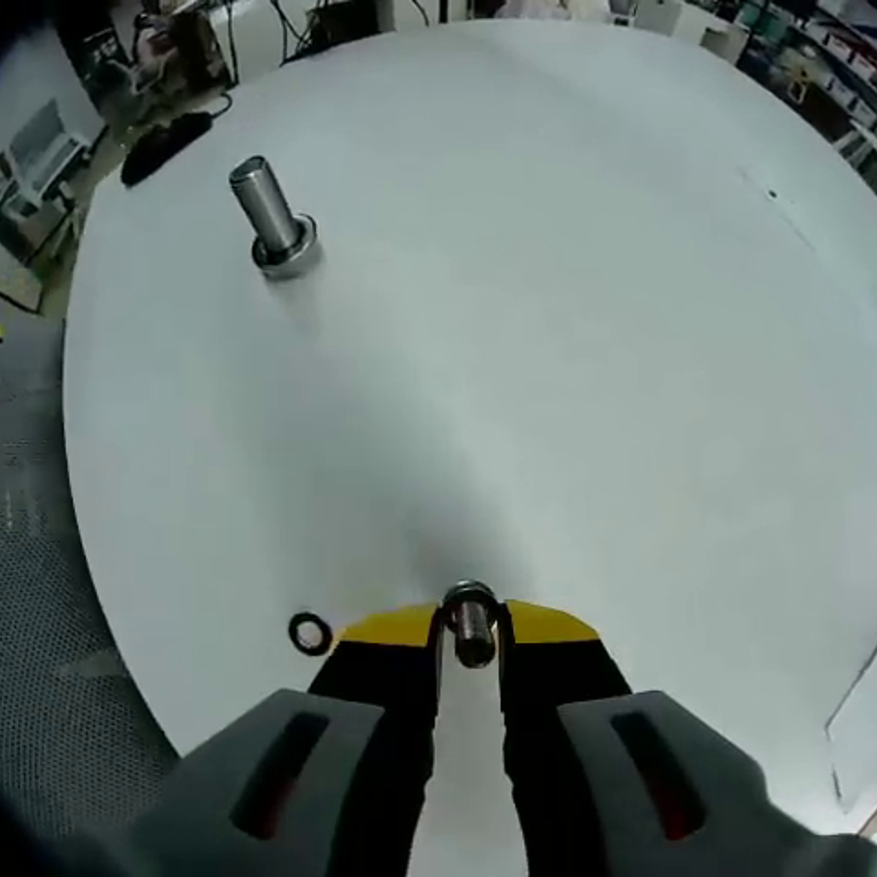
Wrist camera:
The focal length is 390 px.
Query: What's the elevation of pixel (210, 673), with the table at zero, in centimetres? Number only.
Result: 0.0
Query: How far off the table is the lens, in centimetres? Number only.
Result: 14.9
